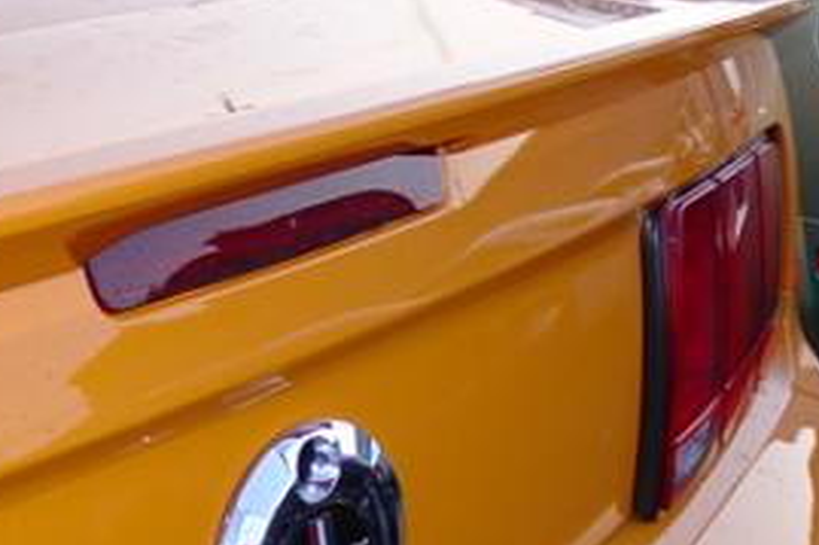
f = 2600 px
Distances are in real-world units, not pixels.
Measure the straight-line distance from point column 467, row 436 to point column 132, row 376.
~0.9 ft
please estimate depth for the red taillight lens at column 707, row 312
~5.3 ft
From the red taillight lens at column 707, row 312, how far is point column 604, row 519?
~0.5 ft
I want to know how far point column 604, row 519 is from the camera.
~5.2 ft
